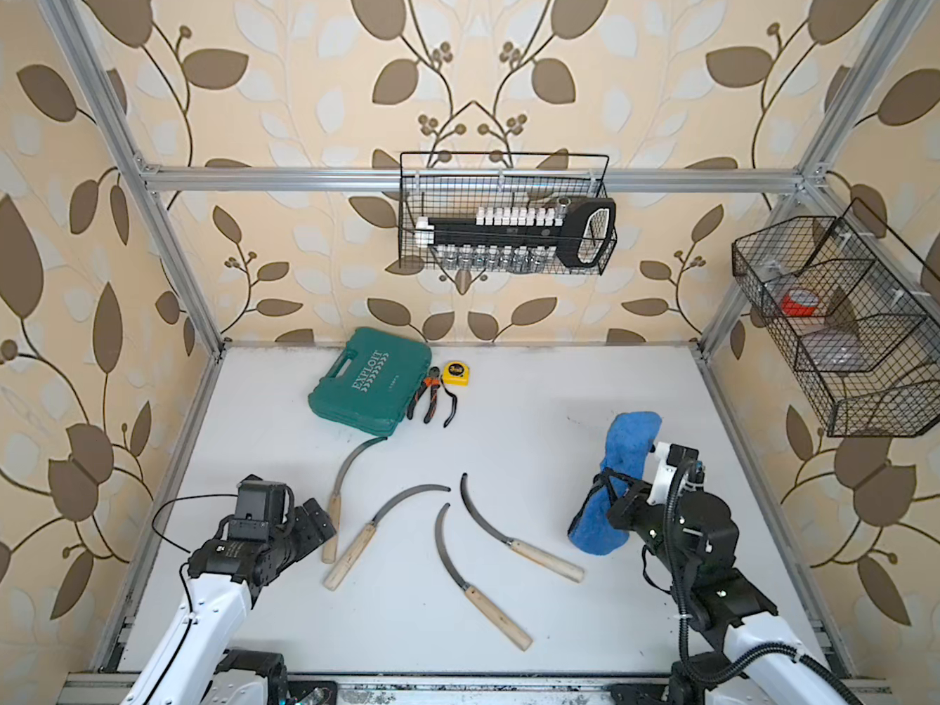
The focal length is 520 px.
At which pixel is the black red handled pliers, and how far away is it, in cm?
(434, 382), 114.4 cm
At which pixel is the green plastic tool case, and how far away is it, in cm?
(371, 383), 109.1 cm
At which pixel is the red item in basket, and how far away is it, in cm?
(800, 301), 82.2 cm
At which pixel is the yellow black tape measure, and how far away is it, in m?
(455, 373), 1.147 m
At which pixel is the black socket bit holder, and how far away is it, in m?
(582, 232), 0.853 m
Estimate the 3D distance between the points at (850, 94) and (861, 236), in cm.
23.0
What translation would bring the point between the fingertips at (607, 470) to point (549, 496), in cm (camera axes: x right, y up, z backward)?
-5.8, -7.0, -15.0
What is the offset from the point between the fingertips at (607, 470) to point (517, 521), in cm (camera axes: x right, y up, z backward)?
-12.2, -11.0, -11.8
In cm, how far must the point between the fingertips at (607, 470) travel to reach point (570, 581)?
20.7
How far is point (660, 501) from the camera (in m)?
0.722
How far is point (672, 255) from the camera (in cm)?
107.5
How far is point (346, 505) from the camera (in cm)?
98.3
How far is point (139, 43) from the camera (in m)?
0.795
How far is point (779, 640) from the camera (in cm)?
54.3
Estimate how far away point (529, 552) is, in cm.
90.2
